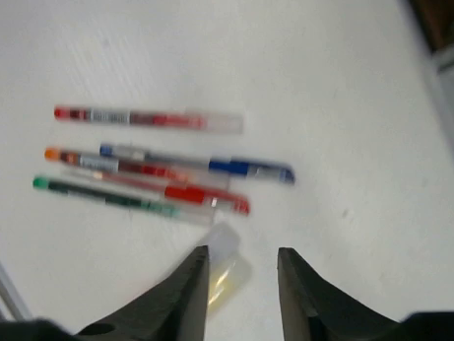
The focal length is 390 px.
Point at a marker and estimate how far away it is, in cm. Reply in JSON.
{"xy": [198, 215], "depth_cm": 30.0}
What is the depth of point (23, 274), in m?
0.312
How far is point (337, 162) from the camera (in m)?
0.292
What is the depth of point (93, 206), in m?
0.302
